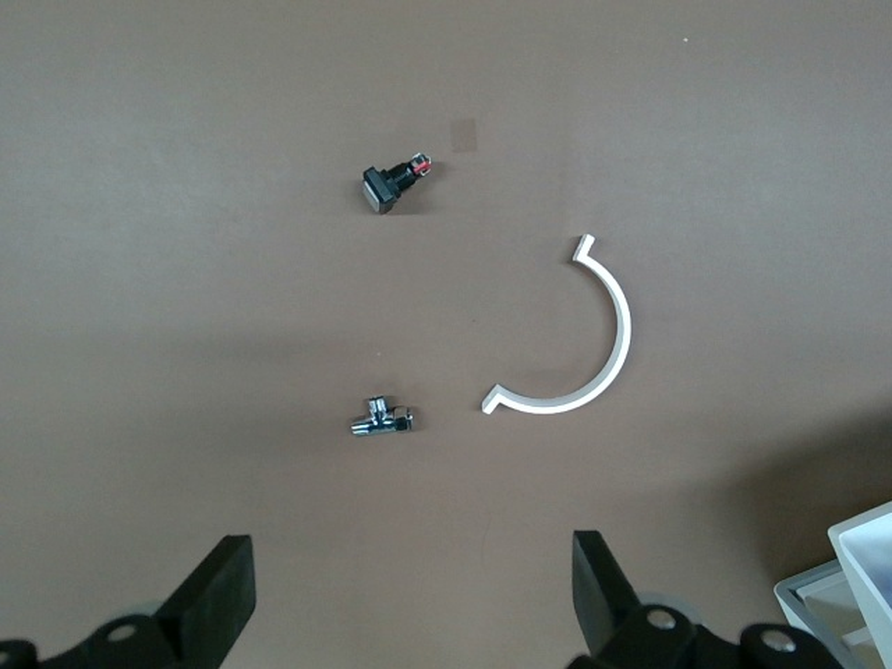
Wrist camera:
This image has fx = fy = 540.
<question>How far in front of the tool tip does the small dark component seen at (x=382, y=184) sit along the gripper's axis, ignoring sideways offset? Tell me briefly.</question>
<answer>Something like 31.9 cm.</answer>
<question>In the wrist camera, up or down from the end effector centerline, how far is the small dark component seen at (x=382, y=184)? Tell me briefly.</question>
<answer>17.0 cm up relative to the gripper axis.</answer>
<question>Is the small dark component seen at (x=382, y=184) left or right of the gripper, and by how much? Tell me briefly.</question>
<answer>Approximately 4.9 cm left.</answer>
